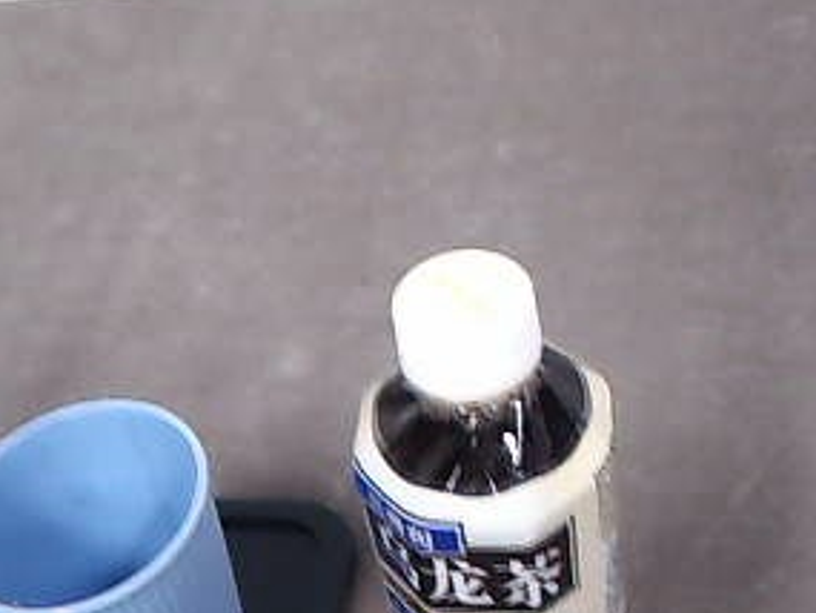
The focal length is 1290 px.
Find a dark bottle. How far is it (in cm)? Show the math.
Pixel: (499, 557)
Edges: (380, 561), (617, 543)
Apparent size = √((617 - 380)² + (561 - 543)²) = 238 px
Physical size ≈ 5.6 cm
Distance = focal length · physical size / apparent size = 1290 · 5.6 / 238 = 30.4 cm
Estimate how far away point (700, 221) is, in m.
0.57
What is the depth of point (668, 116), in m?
0.62
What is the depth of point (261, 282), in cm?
60.3
